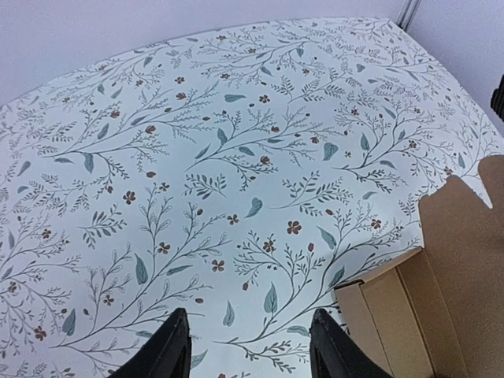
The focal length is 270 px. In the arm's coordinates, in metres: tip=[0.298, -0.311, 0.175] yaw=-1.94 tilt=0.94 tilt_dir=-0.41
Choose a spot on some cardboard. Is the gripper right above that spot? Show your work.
Cardboard: pixel (424, 314)
Where the gripper would land: (240, 321)
Offset right in the picture ≈ 0.202 m
Offset up in the picture ≈ -0.012 m, after correcting for the viewing angle (in raw pixels, the point is above the landing spot)
Picture right, in the arm's axes = (cos(yaw), sin(yaw)) = (cos(-1.94), sin(-1.94)) = (-0.361, -0.933)
Picture up, in the arm's axes = (-sin(yaw), cos(yaw)) = (0.933, -0.361)
Move = offset right × picture right + offset up × picture up = 0.202 × (-0.361, -0.933) + (-0.012) × (0.933, -0.361) = (-0.084, -0.184) m
New position = tip + move = (0.298, -0.311) + (-0.084, -0.184) = (0.214, -0.495) m
Length of the move = √((-0.084)² + (-0.184)²) = 0.202 m
Lined up (within 0.02 m)? 0.202 ≥ 0.02, so no
